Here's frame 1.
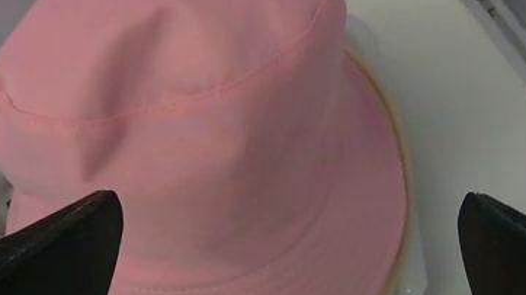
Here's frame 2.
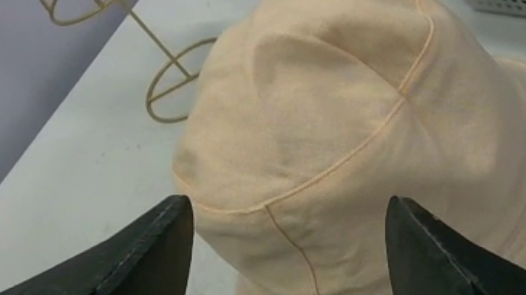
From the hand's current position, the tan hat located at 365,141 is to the right.
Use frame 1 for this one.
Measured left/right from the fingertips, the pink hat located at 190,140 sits 3.3 cm left.
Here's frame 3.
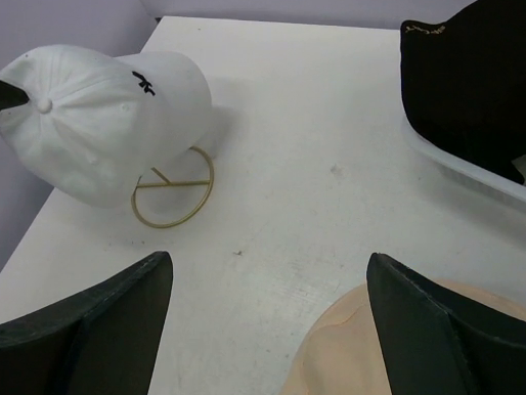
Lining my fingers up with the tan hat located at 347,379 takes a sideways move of 4.4 cm right.
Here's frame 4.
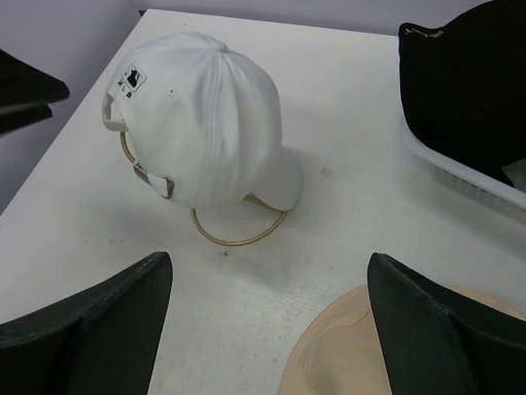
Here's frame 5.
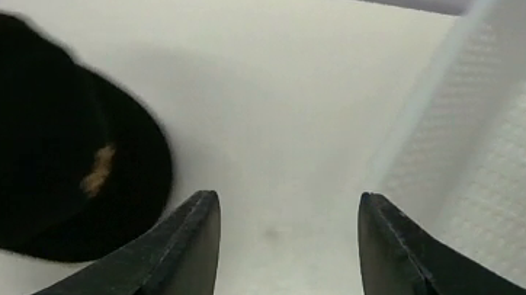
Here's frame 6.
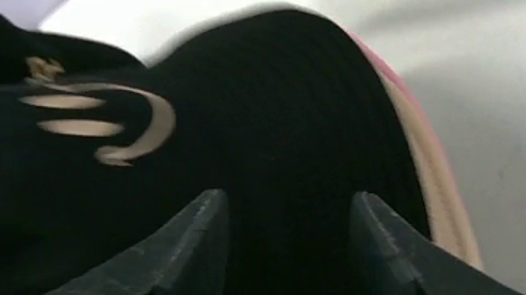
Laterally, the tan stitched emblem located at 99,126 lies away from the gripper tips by 6.1 cm left.
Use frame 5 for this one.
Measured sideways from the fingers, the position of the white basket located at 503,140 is 18.5 cm right.
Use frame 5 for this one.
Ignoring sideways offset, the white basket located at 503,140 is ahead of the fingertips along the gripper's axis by 22.0 cm.
